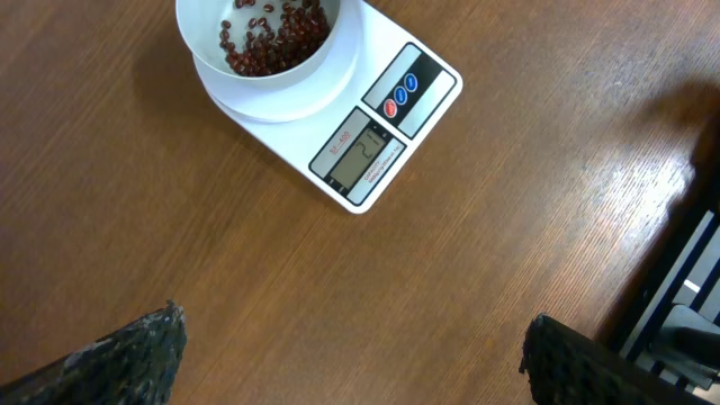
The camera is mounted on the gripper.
How far ahead of the fingertips is the scale located at 345,123, measured along the gripper's pointing direction, in cm? Tell me briefly. About 24 cm.
What direction, left or right, puts the gripper in line with the scale located at 345,123? Tell me briefly. Left.
how far forward must the claw go to be level with the display located at 361,155
Measure in cm. Tell me briefly. 23 cm along the approach axis.
